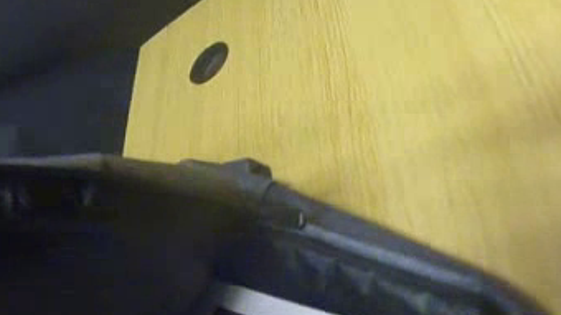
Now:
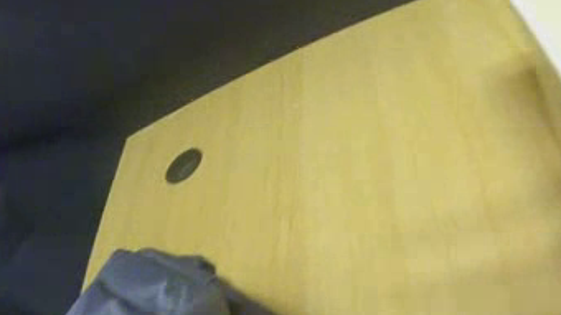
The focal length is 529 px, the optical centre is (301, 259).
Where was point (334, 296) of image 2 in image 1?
[420, 193]
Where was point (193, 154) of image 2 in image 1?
[218, 48]
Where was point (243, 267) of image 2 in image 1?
[301, 165]
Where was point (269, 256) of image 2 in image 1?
[331, 149]
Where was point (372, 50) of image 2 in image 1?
out of view
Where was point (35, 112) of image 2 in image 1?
[34, 39]
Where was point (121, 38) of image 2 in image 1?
out of view
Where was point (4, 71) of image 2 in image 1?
out of view
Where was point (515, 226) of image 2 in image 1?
out of view
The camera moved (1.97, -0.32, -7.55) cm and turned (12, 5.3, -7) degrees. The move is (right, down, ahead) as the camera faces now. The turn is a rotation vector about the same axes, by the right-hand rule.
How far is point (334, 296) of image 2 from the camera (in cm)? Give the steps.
Match in image 1: (420, 193)
Lens distortion: too large to triangulate
Estimated depth ≈ 39.6 cm
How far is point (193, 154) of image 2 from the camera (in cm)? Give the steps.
Match in image 1: (218, 48)
Lens distortion: too large to triangulate
Estimated depth ≈ 61.3 cm
